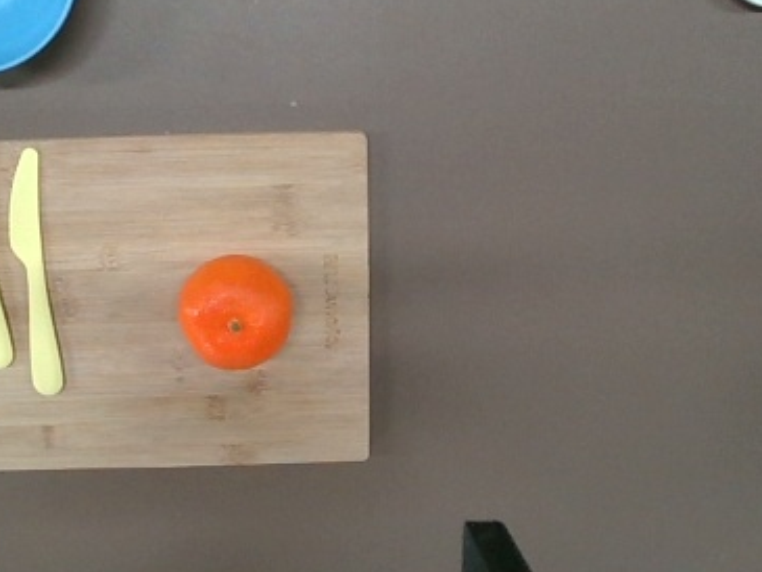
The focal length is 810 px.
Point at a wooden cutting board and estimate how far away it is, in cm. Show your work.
Pixel: (138, 209)
Endpoints: (133, 139), (141, 466)
Size in pixels = √((141 − 133)² + (466 − 139)²) = 327 px
Actual size ≈ 23.7 cm
Distance = focal length × actual size ÷ size in pixels = 810 × 23.7 ÷ 327 = 58.7 cm
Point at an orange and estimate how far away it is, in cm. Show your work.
Pixel: (236, 303)
Endpoints: (180, 312), (293, 312)
Size in pixels = 293 − 180 = 113 px
Actual size ≈ 7.2 cm
Distance = focal length × actual size ÷ size in pixels = 810 × 7.2 ÷ 113 = 51.6 cm
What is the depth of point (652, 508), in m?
0.611
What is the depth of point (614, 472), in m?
0.606
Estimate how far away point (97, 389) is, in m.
0.579
